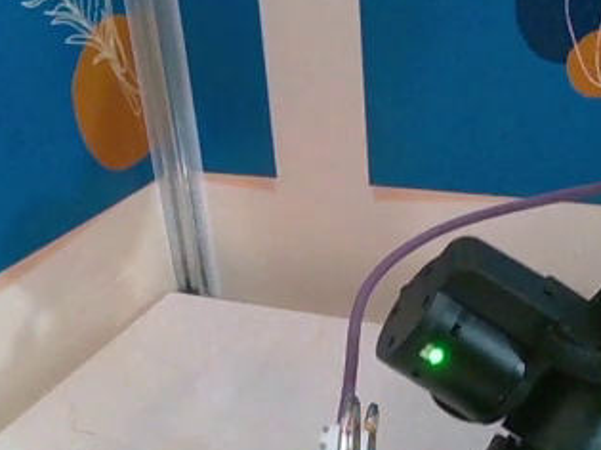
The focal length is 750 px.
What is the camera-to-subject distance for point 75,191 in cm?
75.6

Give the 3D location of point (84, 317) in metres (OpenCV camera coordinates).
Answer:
(-0.222, 0.096, 0.786)

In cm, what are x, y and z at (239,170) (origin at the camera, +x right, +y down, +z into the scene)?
(-6.9, -6.2, 86.3)

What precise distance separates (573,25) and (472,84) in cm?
10.6

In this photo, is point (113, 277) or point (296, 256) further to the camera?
point (296, 256)

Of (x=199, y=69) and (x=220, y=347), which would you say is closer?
(x=220, y=347)

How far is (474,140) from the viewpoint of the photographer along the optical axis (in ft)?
2.385

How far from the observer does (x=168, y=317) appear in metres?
0.831

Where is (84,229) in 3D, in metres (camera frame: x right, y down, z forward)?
(-0.219, 0.005, 0.775)

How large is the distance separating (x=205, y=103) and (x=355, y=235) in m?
0.225

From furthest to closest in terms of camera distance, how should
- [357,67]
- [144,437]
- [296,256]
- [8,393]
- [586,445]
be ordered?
[296,256], [357,67], [8,393], [144,437], [586,445]

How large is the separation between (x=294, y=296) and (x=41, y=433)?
0.336m

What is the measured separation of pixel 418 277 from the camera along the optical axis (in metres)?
0.361

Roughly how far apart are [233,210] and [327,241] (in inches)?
4.79

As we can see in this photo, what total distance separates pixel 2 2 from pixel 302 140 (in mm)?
320

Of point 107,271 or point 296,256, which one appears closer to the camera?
point 107,271

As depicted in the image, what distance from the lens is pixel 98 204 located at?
0.790m

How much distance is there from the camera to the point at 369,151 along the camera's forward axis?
781 millimetres

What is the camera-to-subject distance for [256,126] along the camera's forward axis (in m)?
0.830

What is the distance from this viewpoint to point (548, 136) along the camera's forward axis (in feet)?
2.274

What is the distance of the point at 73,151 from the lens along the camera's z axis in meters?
0.748

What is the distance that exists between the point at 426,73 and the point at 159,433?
41.3cm

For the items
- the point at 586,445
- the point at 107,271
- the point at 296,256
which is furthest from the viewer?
the point at 296,256
